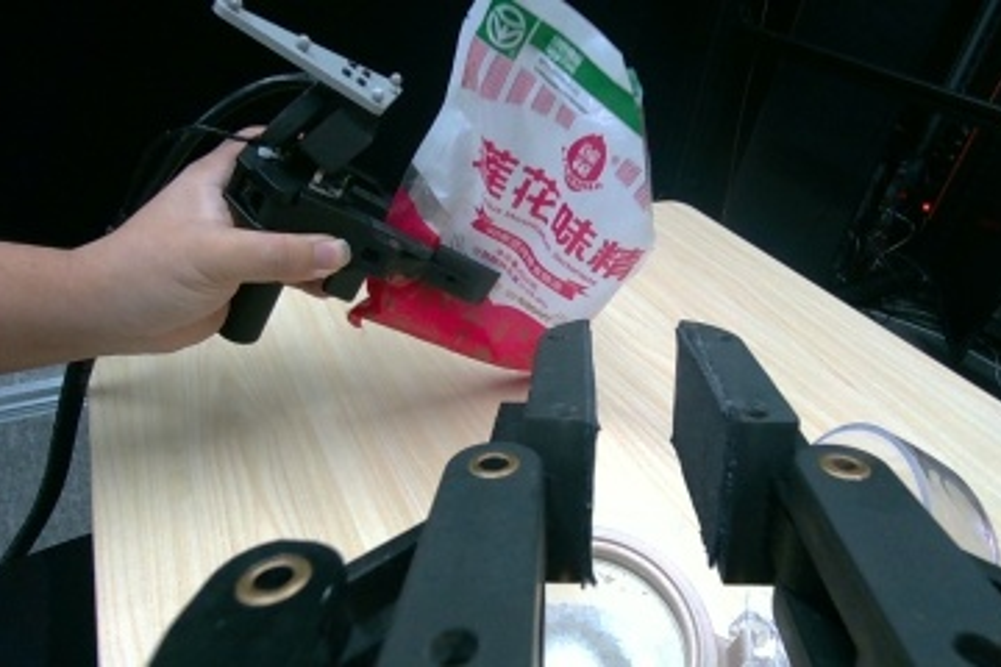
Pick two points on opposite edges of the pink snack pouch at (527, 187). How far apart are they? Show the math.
Physical size ≈ 12.8 cm
Endpoints: (420, 148), (653, 233)
Size in the image = √((653 − 420)² + (233 − 148)²) = 248 px
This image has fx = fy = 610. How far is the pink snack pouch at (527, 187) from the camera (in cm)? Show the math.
Distance = focal length × physical size ÷ size in the image = 610 × 12.8 ÷ 248 = 31.5 cm
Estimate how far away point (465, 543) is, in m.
0.058
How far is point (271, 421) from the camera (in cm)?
35.8
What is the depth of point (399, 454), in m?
0.352
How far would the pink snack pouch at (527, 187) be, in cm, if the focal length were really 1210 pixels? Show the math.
Distance = focal length × physical size ÷ size in the image = 1210 × 12.8 ÷ 248 = 62.5 cm
